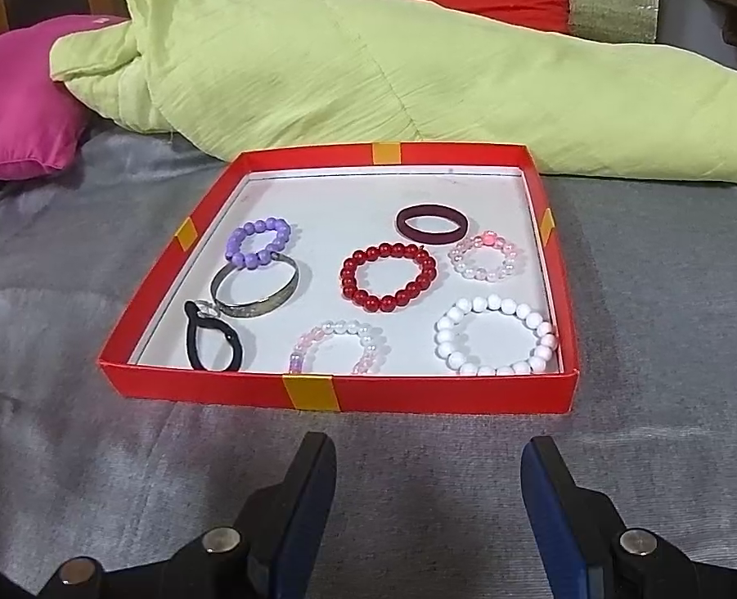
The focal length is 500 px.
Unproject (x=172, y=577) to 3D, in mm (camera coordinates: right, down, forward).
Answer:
(-32, 43, 67)

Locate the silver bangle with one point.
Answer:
(254, 290)

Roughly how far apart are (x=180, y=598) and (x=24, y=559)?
9.01 inches

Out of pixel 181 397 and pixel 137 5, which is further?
pixel 137 5

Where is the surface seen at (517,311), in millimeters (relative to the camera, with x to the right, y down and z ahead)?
(86, 7, 282)

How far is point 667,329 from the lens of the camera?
0.889 feet

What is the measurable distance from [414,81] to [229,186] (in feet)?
0.640

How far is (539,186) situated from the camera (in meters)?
0.355

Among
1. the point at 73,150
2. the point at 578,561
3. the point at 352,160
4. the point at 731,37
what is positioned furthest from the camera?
the point at 731,37

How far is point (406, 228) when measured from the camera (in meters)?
0.360

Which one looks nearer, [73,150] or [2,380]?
[2,380]

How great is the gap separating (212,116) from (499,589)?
1.569ft

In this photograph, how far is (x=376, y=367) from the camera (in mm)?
271

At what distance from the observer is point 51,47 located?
1.612ft

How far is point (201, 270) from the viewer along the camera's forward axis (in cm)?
36.5

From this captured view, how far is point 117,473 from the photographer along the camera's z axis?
0.237m

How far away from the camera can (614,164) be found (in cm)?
40.6
